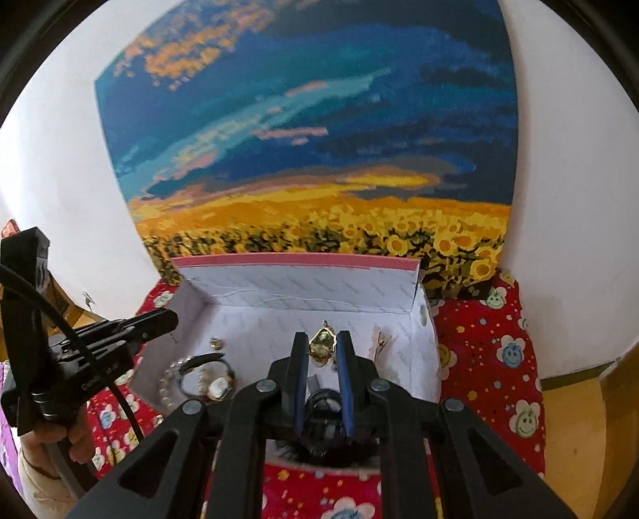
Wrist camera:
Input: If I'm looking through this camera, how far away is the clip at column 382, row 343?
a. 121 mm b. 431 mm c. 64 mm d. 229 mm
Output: d.
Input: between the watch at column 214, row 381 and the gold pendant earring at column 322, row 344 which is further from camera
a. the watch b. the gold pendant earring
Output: a.
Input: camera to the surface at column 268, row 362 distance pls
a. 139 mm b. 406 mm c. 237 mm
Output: c.
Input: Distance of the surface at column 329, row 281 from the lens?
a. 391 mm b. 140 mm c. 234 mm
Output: c.
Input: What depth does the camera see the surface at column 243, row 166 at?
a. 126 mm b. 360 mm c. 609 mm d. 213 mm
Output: d.
